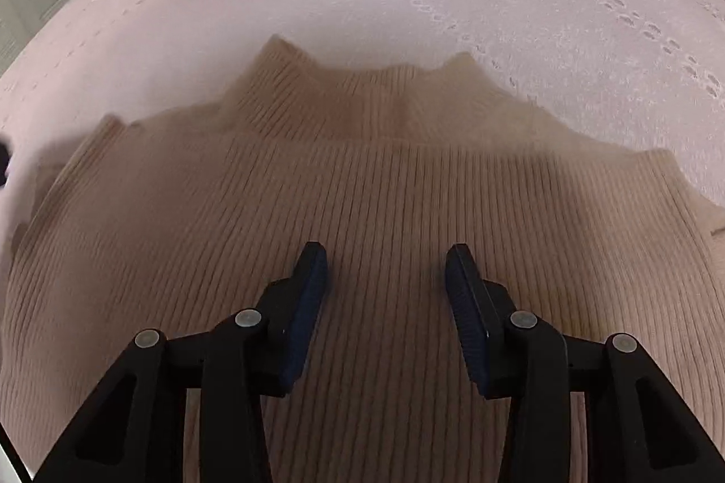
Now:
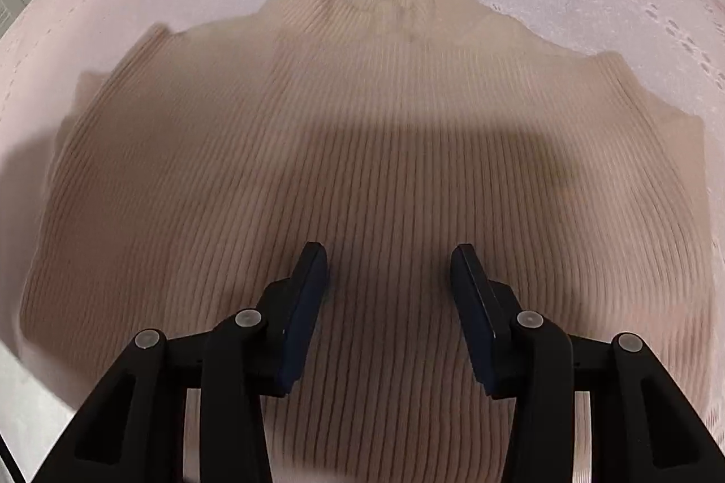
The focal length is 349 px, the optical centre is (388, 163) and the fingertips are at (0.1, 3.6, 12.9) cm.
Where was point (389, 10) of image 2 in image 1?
[380, 97]
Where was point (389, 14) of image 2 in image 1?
[379, 102]
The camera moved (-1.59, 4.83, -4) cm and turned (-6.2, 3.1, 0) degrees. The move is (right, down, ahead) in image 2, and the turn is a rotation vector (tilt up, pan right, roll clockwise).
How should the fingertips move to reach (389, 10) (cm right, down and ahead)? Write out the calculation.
In image 1: (380, 97)
Lens distortion: too large to triangulate
Depth by eye ≈ 21.1 cm
Right of the camera ≈ 0.1 cm
Down from the camera ≈ -9.9 cm
Offset = (right, down, depth) − fingertips = (0.1, -9.9, 21.1) − (0.1, 3.6, 12.9) = (0.0, -13.5, 8.2) cm
Would the fingertips close on that exact spot? no
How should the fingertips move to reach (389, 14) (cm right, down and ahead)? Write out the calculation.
In image 1: (379, 102)
Lens distortion: too large to triangulate
Depth by eye ≈ 20.9 cm
Right of the camera ≈ 0.0 cm
Down from the camera ≈ -9.5 cm
Offset = (right, down, depth) − fingertips = (0.0, -9.5, 20.9) − (0.1, 3.6, 12.9) = (-0.1, -13.1, 8.0) cm
Would the fingertips close on that exact spot? no
